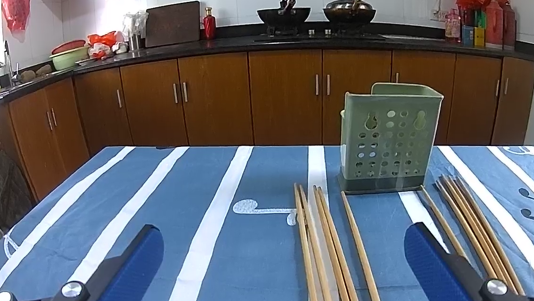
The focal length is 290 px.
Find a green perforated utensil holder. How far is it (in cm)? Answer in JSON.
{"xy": [387, 125], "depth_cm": 35.7}
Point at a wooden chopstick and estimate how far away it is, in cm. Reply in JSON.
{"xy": [298, 202], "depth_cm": 37.9}
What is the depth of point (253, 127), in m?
1.58
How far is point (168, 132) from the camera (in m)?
1.59
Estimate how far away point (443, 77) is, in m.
1.46
